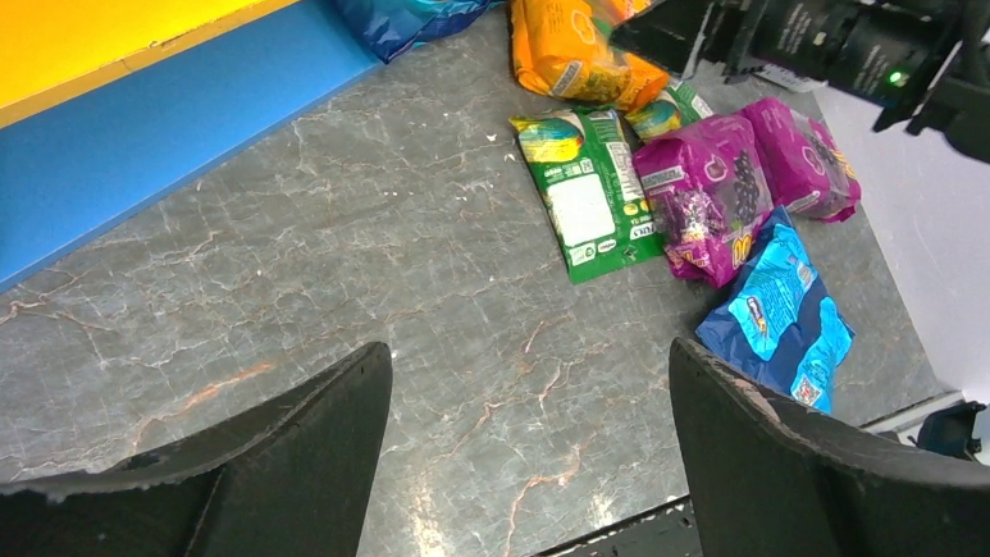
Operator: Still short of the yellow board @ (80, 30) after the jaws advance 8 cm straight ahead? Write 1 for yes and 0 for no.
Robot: 1
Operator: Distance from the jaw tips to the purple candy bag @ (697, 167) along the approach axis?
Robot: Around 0.332 m
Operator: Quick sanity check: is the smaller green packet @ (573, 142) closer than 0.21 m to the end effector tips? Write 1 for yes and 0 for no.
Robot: 0
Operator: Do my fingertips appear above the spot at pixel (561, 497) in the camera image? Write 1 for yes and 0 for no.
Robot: 1
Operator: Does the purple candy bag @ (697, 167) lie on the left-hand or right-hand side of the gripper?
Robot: Right
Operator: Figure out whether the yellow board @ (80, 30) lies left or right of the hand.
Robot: Left
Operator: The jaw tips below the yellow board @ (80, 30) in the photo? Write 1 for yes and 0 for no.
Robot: 1
